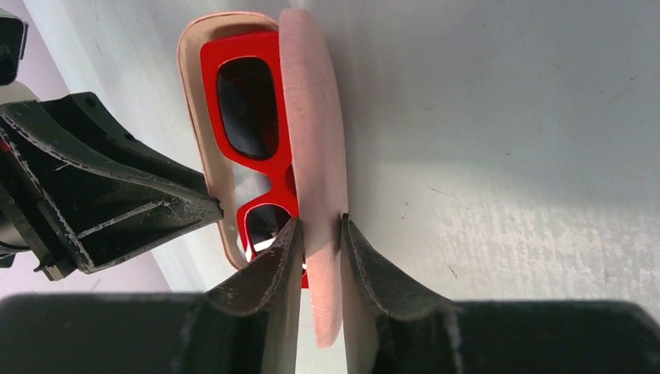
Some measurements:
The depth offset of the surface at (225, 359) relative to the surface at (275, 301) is -3.0 cm.
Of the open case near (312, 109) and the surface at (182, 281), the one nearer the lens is the open case near (312, 109).
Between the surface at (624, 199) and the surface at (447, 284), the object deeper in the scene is the surface at (447, 284).
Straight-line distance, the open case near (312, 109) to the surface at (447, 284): 10.6 cm.
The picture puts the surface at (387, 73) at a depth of 14.6 cm.
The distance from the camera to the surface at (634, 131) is 9.7 cm.
